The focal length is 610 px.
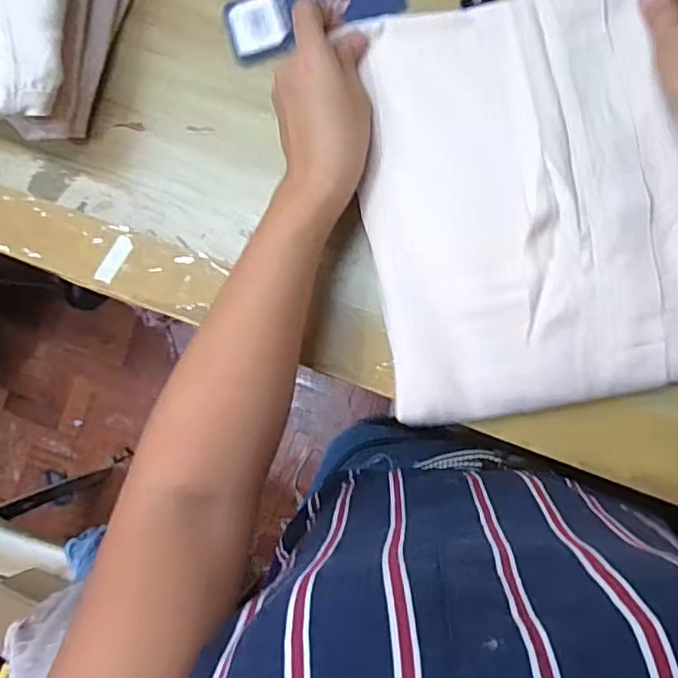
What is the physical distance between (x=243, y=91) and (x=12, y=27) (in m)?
0.136

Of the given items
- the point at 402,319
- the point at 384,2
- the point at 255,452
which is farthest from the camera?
the point at 384,2

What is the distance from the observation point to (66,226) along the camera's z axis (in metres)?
0.439

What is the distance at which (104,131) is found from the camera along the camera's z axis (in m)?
0.442

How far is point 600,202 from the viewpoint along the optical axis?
351 millimetres

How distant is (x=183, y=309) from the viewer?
43.5cm

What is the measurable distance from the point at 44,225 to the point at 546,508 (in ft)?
1.232

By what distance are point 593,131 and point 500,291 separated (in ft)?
0.375

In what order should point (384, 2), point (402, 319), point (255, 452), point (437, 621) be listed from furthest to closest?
point (384, 2) > point (402, 319) > point (255, 452) > point (437, 621)

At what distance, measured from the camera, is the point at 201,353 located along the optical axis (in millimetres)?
323

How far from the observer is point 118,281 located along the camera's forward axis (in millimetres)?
436

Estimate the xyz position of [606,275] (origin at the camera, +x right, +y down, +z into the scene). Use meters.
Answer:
(0.157, -0.037, 0.349)

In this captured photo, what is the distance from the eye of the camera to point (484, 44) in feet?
1.223

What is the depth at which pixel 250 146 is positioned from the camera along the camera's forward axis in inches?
16.90

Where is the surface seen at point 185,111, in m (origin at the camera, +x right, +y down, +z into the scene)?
(-0.104, -0.156, 0.434)

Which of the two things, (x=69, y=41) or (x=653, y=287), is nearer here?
(x=653, y=287)

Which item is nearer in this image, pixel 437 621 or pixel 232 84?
pixel 437 621

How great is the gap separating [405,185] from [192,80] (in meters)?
0.176

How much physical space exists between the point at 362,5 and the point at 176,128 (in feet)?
0.494

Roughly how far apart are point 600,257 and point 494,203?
0.070 metres

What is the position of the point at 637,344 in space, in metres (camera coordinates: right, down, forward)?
(0.177, 0.003, 0.349)

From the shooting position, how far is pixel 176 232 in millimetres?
427

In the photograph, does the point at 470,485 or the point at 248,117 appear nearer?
the point at 470,485
